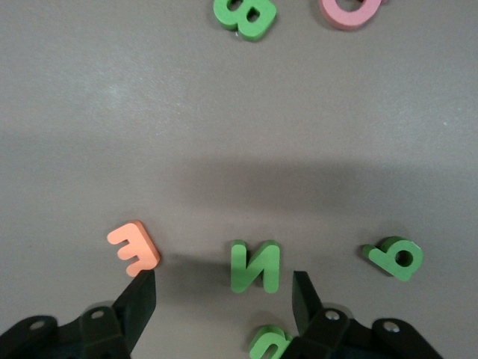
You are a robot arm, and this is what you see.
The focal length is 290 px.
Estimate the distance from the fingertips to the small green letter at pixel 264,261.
1.2 inches.
